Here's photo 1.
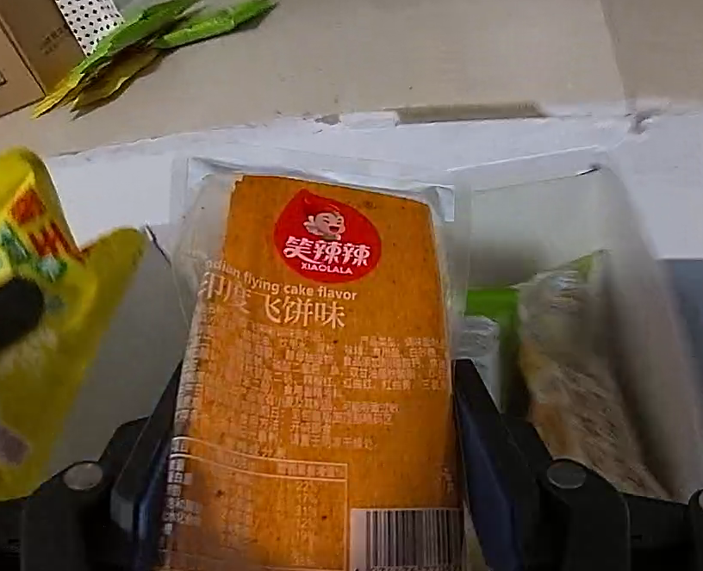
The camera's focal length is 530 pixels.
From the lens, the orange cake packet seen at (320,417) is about 0.098 m away.
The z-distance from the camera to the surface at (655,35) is 0.282 m.
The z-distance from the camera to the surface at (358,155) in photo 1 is 0.338 m.
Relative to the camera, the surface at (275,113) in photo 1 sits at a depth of 0.350 m.
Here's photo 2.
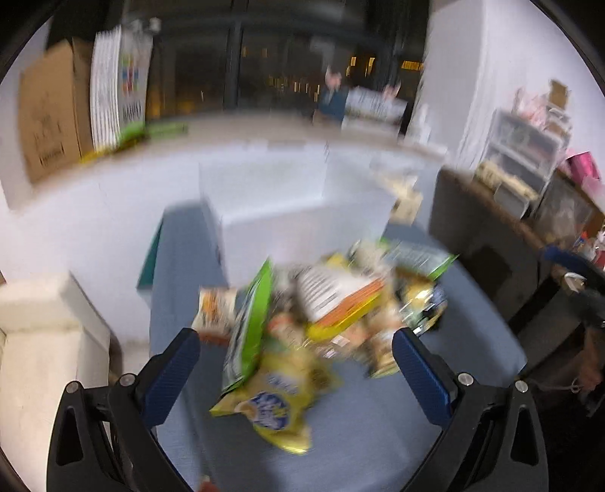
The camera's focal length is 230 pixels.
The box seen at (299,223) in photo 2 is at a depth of 0.295 m.
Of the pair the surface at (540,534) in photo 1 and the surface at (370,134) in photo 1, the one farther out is the surface at (370,134) in photo 1.
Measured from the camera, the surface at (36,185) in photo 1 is 0.172 m away.
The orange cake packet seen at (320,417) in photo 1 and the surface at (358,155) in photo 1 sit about 0.264 m from each other.
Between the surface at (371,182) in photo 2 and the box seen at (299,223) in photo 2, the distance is 0.200 m.
